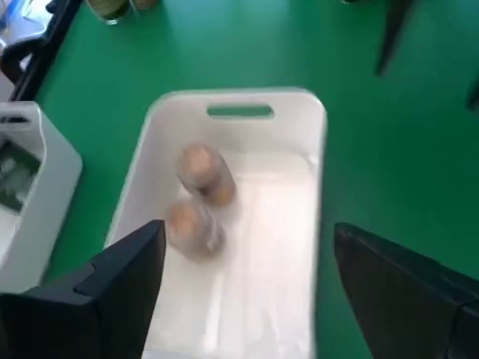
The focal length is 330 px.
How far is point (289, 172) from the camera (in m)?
0.299
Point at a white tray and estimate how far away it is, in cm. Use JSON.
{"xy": [234, 309], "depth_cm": 25.9}
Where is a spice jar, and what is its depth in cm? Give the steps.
Pixel: (205, 176)
Edges: (190, 192), (223, 159)
Apparent size = √((223 − 190)² + (192 − 159)²) = 47 px
Physical size ≈ 3.8 cm
Depth = focal length × physical size / apparent size = 330 × 3.8 / 47 = 26.7 cm
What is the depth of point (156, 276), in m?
0.094
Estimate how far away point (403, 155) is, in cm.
28.1
